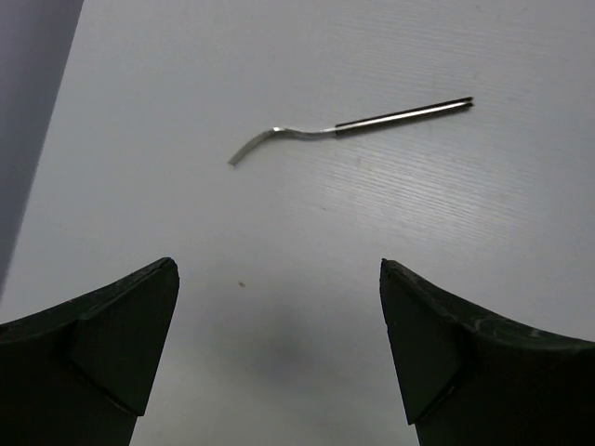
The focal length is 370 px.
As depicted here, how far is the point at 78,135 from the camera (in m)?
0.378

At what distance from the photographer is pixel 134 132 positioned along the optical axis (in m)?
0.367

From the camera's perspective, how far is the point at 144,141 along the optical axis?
14.33 inches

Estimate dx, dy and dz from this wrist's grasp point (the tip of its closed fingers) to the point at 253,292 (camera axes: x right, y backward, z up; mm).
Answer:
(-29, -187, -44)

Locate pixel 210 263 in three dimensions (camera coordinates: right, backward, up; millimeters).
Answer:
(-76, -345, -35)

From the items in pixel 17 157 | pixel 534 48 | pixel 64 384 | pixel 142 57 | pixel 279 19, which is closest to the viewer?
pixel 64 384

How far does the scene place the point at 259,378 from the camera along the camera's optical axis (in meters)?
0.332

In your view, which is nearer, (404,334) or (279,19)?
(404,334)

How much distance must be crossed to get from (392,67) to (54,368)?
0.334 m

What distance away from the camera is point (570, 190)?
295 millimetres

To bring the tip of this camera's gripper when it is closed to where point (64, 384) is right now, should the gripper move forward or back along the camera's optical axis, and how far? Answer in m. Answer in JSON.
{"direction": "back", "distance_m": 0.073}

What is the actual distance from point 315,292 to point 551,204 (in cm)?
20.9

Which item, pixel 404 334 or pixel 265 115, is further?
pixel 265 115

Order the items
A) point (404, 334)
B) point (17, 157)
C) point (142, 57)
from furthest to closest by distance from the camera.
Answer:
point (17, 157), point (142, 57), point (404, 334)

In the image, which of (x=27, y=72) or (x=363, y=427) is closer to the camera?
(x=363, y=427)

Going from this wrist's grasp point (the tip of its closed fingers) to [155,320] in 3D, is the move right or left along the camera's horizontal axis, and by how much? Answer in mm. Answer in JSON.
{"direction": "left", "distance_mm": 41}

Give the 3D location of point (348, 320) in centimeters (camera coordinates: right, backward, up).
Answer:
(5.1, -32.1, -8.2)

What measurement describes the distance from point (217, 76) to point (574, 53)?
1.020 feet

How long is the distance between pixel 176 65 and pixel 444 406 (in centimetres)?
37.5

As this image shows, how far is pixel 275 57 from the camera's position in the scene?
0.344m

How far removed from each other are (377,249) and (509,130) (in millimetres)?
149

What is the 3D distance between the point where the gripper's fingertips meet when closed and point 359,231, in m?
0.186

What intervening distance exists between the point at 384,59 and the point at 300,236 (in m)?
0.176

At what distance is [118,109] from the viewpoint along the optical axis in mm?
371

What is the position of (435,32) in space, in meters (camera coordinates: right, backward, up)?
(0.128, -0.319, 0.171)

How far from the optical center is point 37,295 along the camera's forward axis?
0.378 m

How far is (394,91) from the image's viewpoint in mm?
323
